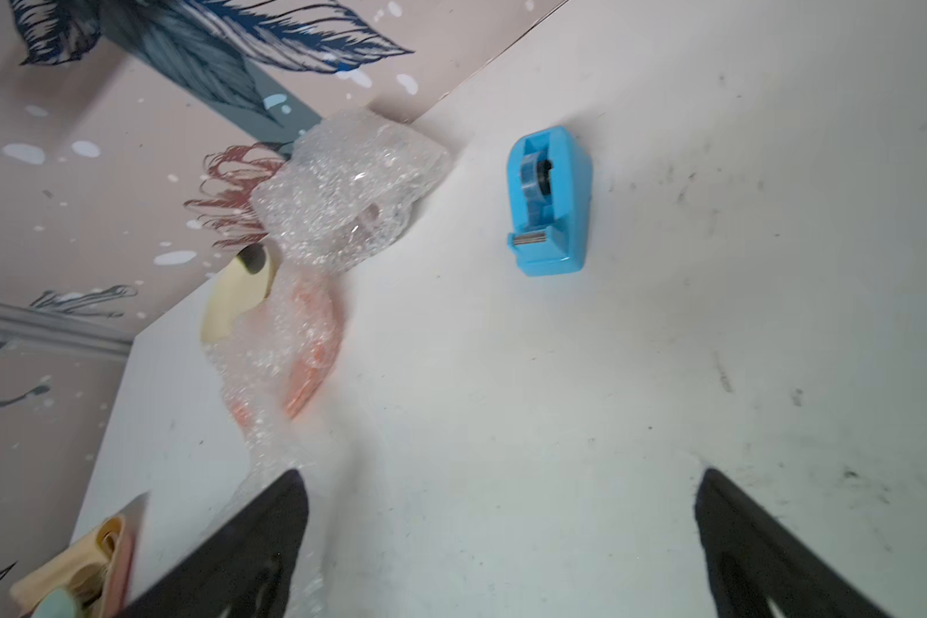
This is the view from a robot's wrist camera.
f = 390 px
Could you say which is larger in real life, the bubble wrap near column 333, row 207 or the blue tape dispenser?
The bubble wrap
What is the camera-frame offset (left/right, up/down, forward/back) of the blue tape dispenser near column 548, row 161 relative to the bubble wrap near column 333, row 207?
20.0 cm to the right; 1.8 cm up; 9.3 cm back
